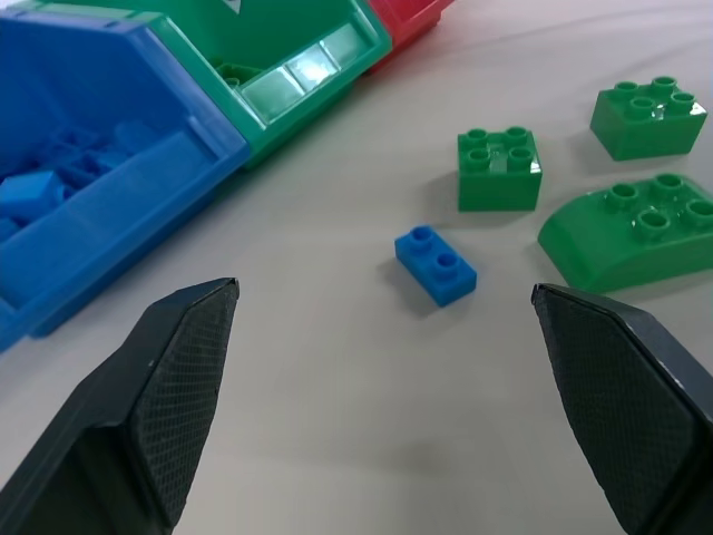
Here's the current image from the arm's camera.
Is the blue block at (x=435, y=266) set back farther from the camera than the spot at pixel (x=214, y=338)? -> yes
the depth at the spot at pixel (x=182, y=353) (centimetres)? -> 7.0 centimetres
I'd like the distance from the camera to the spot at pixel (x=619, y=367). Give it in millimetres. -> 70 millimetres
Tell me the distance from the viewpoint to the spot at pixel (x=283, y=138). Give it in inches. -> 9.4 inches
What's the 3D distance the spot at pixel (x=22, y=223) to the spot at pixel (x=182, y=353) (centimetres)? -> 13.0 centimetres
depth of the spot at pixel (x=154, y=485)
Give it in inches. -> 2.4 inches
